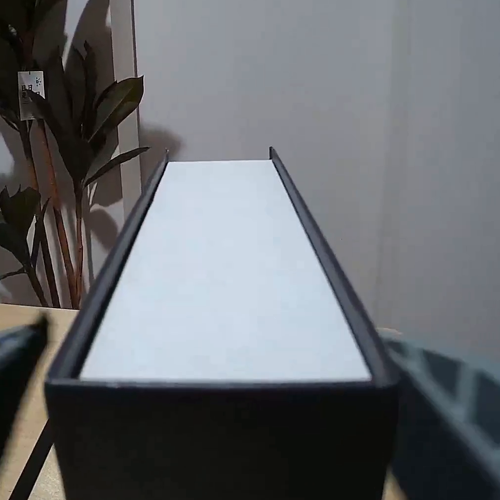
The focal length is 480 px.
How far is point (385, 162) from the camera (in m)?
1.457
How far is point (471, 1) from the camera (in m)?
1.133
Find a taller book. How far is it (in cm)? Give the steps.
Position in the image: (247, 488)
Opposite edges: (55, 446), (396, 407)
Size in the image = sqrt((396 - 55)**2 + (446 - 407)**2) = 343 px
Real size ~ 4.5 cm
Distance = focal length * real size / size in the image = 480 * 4.5 / 343 = 6.3 cm
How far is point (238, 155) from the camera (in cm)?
154.9
